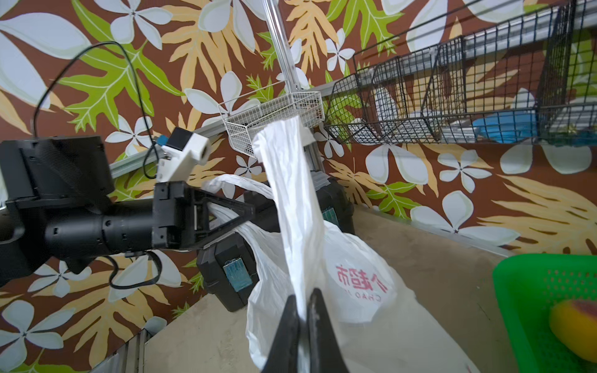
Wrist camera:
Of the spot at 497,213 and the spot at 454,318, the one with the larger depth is the spot at 497,213.
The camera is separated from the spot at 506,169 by 40 cm.
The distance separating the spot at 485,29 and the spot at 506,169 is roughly 24 cm.
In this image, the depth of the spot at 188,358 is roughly 48 cm.
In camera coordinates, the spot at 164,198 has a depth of 22 cm.
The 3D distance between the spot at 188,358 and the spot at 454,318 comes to 56 cm.
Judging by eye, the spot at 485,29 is 32 cm from the camera.
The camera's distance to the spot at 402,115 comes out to 50 cm.
